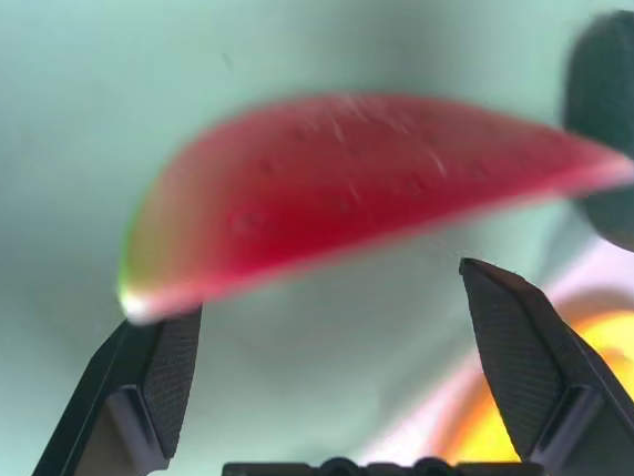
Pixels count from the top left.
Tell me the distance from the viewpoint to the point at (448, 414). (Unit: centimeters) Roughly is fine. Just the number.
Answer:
19
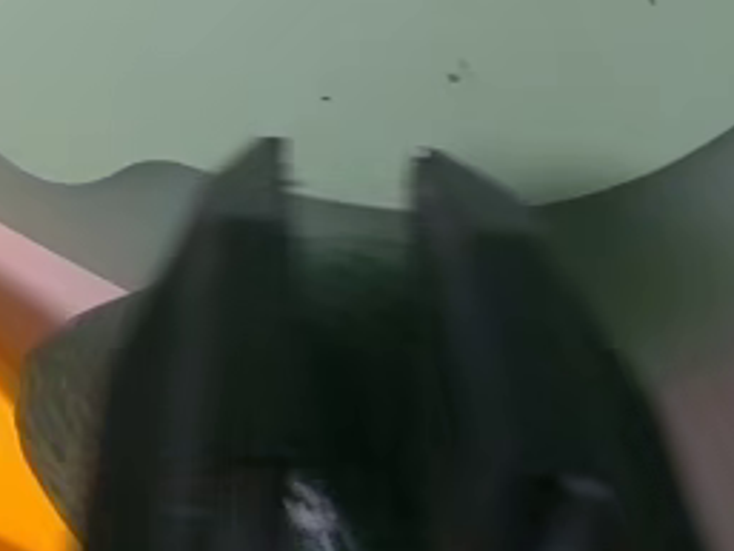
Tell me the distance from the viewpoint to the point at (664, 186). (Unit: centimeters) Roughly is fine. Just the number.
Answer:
15
